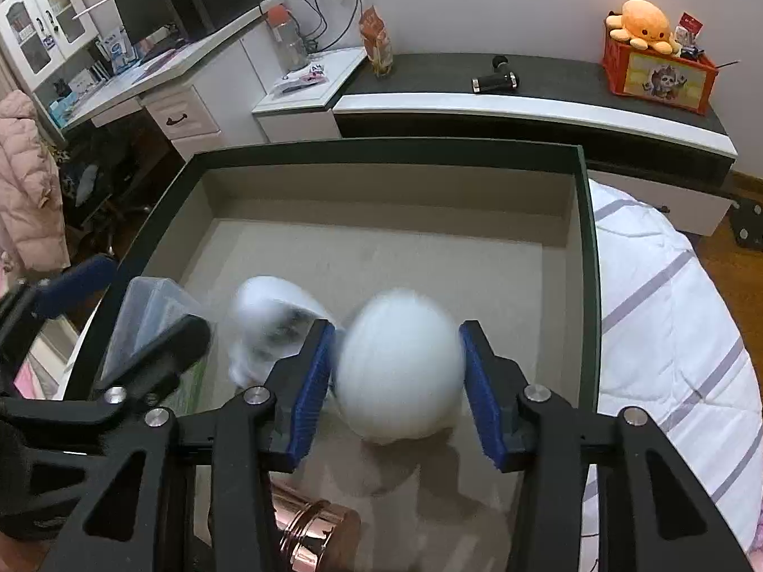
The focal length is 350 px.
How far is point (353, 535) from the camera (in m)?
0.113
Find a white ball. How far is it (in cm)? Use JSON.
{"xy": [398, 361], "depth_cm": 9.8}
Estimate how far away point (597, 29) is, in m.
0.789
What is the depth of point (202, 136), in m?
0.968
